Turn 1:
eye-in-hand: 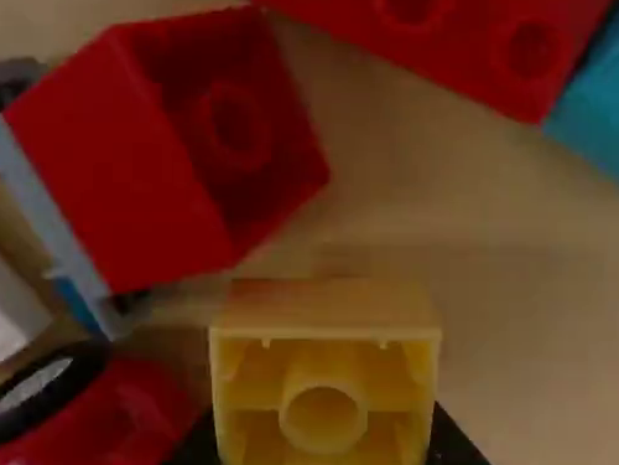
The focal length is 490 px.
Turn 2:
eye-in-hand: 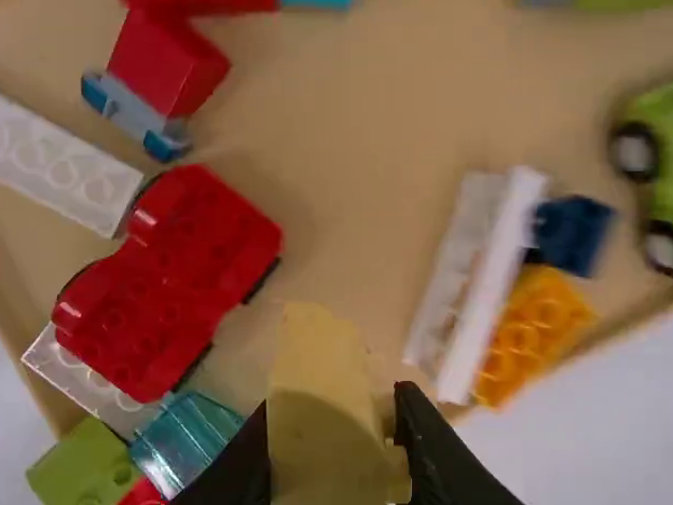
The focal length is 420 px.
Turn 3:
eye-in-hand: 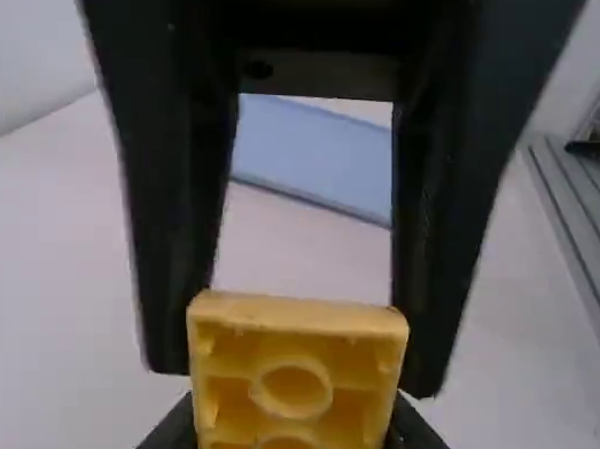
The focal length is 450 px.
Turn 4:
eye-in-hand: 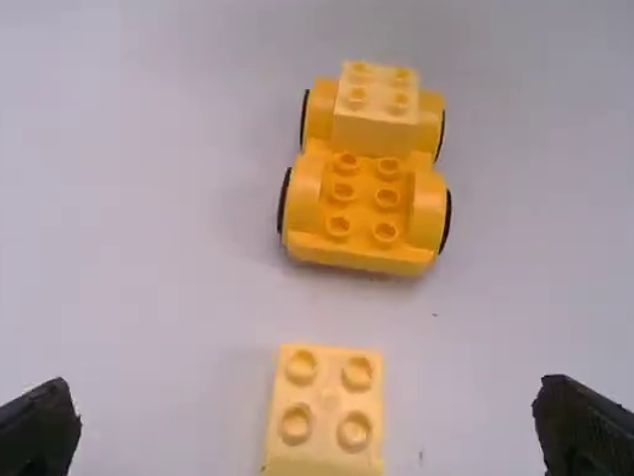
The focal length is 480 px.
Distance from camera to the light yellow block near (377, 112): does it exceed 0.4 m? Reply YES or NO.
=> NO.
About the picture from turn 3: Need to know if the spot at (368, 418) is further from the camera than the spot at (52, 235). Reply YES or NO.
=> NO.
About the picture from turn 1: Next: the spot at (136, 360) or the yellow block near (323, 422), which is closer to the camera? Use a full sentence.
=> Of the yellow block near (323, 422) and the spot at (136, 360), the one nearer the lens is the yellow block near (323, 422).
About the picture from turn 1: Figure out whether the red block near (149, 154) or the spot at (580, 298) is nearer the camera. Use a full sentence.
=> Out of the spot at (580, 298) and the red block near (149, 154), closest to the camera is the red block near (149, 154).
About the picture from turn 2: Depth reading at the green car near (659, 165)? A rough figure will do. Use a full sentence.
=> The green car near (659, 165) lies at roughly 0.18 m from the camera.
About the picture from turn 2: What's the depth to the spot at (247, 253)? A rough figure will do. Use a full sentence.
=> Looking through the camera, the spot at (247, 253) is about 0.17 m away.
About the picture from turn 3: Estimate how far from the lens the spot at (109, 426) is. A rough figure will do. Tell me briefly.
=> The spot at (109, 426) is at a depth of 0.26 m.
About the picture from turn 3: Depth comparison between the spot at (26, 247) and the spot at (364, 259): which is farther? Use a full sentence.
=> Of the spot at (26, 247) and the spot at (364, 259), the more distant from the viewpoint is the spot at (364, 259).
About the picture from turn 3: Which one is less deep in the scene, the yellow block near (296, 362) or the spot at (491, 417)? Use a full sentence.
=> From the camera's viewpoint, the closer of the yellow block near (296, 362) and the spot at (491, 417) is the yellow block near (296, 362).
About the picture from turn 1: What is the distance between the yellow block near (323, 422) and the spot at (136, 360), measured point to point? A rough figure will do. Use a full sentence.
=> The 3D distance between the yellow block near (323, 422) and the spot at (136, 360) comes to 0.05 m.
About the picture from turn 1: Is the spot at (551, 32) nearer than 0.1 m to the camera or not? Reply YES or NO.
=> YES.
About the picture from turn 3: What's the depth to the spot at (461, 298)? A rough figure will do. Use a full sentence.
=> From where the picture was taken, the spot at (461, 298) is about 0.06 m away.
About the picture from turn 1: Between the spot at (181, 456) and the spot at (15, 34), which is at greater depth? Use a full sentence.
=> When the spot at (181, 456) and the spot at (15, 34) are compared by camera distance, the farther is the spot at (15, 34).
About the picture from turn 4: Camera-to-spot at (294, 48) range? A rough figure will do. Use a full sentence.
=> The range from the camera to the spot at (294, 48) is 0.26 m.
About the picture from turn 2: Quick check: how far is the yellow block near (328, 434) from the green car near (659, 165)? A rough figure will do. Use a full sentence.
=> The 3D distance between the yellow block near (328, 434) and the green car near (659, 165) comes to 0.20 m.
